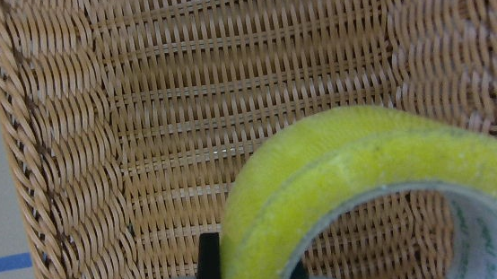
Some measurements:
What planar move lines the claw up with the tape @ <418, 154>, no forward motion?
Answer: Right by 5.0 centimetres, up by 4.8 centimetres
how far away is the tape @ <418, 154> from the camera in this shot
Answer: 12.5 centimetres
